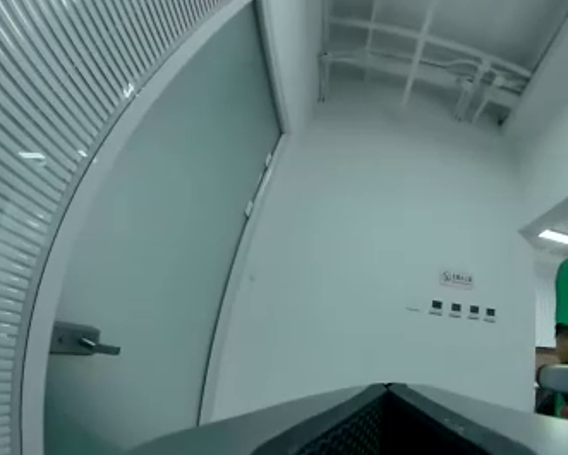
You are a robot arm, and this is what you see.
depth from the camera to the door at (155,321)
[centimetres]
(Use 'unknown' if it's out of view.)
92
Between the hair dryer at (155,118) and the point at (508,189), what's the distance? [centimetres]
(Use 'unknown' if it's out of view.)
unknown
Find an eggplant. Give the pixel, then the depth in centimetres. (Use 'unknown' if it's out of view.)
unknown
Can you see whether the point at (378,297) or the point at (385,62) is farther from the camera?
point at (385,62)
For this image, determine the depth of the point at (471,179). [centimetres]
162
